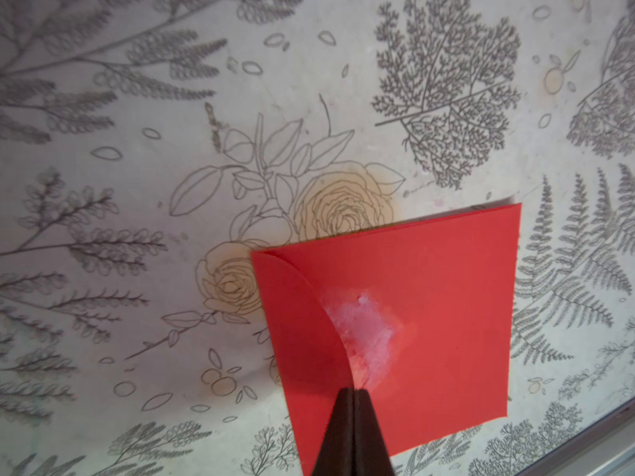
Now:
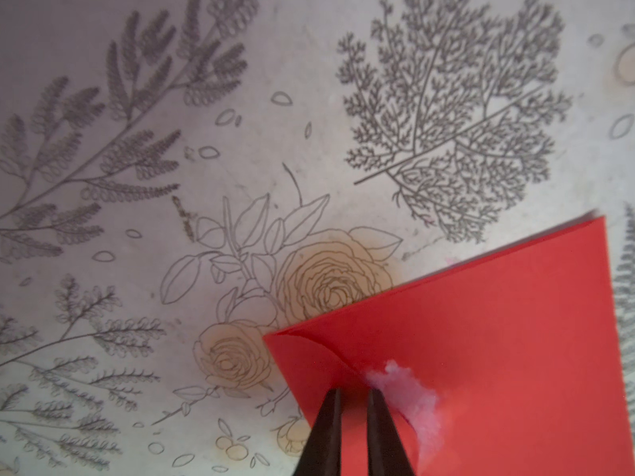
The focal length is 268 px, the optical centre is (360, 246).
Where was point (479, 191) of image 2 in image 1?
[461, 149]
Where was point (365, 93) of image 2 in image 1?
[393, 52]
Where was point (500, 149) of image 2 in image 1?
[477, 119]
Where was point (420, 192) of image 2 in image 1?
[422, 142]
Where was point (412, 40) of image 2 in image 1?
[431, 22]
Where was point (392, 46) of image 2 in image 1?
[417, 22]
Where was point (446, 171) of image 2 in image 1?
[442, 129]
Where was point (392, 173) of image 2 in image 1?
[404, 122]
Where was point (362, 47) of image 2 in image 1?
[396, 16]
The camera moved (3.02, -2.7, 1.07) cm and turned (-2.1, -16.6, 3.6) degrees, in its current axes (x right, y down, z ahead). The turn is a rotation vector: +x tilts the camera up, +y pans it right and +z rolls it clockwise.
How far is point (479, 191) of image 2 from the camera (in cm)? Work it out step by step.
Same point in image 1: (461, 149)
Lens distortion: small, but non-square pixels can throw off triangulation
Depth by eye ≈ 7.5 cm
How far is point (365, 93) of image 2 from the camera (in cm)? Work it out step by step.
Same point in image 1: (393, 52)
Lens distortion: small, but non-square pixels can throw off triangulation
Depth by eye ≈ 6.9 cm
